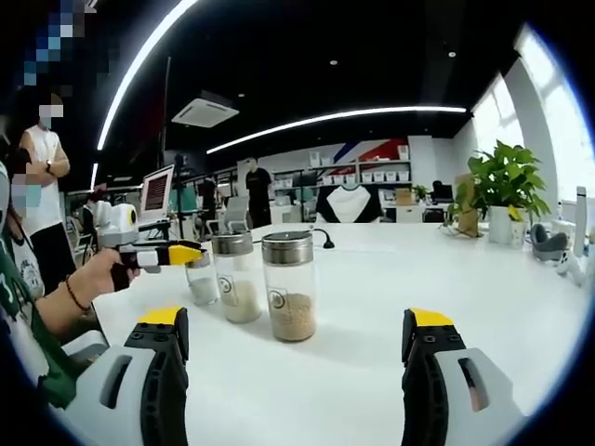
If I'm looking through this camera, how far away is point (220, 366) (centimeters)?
15.2 cm
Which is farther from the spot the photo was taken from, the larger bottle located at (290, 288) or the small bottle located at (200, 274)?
The small bottle
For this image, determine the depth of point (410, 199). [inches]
104.4 in
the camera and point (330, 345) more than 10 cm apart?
Yes
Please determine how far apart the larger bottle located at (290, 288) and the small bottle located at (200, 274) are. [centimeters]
16.8 cm
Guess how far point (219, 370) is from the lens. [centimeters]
14.6 cm
